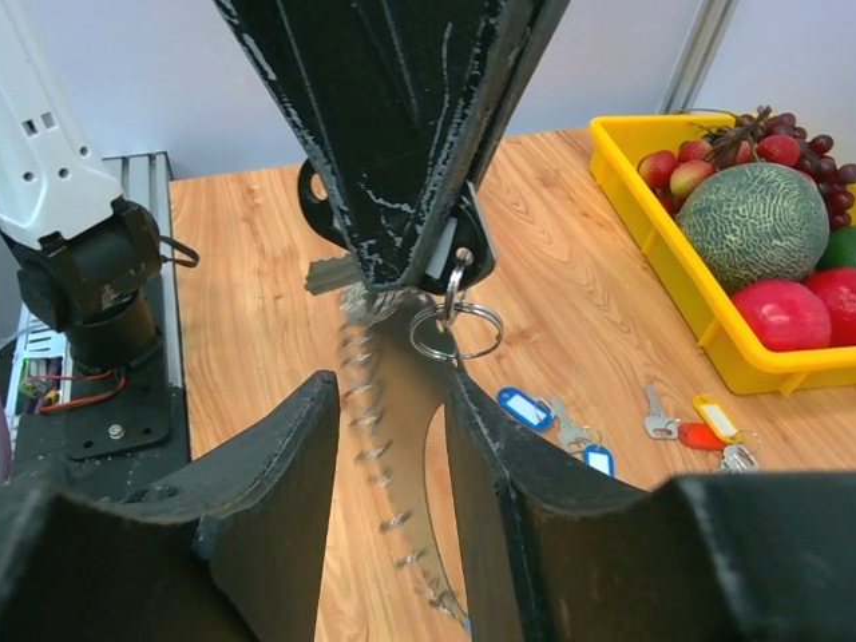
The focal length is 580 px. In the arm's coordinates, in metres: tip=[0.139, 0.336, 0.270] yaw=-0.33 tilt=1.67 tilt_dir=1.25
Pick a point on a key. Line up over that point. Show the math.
Key: at (335, 273)
Spot straight below the gripper: (375, 387)
Error right in the picture ≈ -0.010 m
Error up in the picture ≈ 0.011 m
Picture right, in the arm's axes = (cos(yaw), sin(yaw)) = (cos(-0.33), sin(-0.33)) = (0.946, -0.324)
Picture up, in the arm's axes = (-sin(yaw), cos(yaw)) = (0.324, 0.946)
Move = error right × picture right + error up × picture up = -0.010 × (0.946, -0.324) + 0.011 × (0.324, 0.946) = (-0.006, 0.014) m
Goal = tip + move = (0.139, 0.336) + (-0.006, 0.014) = (0.133, 0.350) m
Distance to move = √((-0.006)² + 0.014²) = 0.015 m
Lined up to begin with (within 0.02 m)? 0.015 < 0.02, so yes
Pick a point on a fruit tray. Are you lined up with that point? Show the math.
Fruit tray: at (756, 371)
Spot straight below the gripper: (375, 387)
Error right in the picture ≈ 0.296 m
Error up in the picture ≈ 0.197 m
Picture right, in the arm's axes = (cos(yaw), sin(yaw)) = (cos(-0.33), sin(-0.33)) = (0.946, -0.324)
Picture up, in the arm's axes = (-sin(yaw), cos(yaw)) = (0.324, 0.946)
Move = error right × picture right + error up × picture up = 0.296 × (0.946, -0.324) + 0.197 × (0.324, 0.946) = (0.344, 0.090) m
Goal = tip + move = (0.139, 0.336) + (0.344, 0.090) = (0.483, 0.426) m
Distance to move = √(0.344² + 0.090²) = 0.356 m
Lined up (within 0.02 m)? 0.356 ≥ 0.02, so no
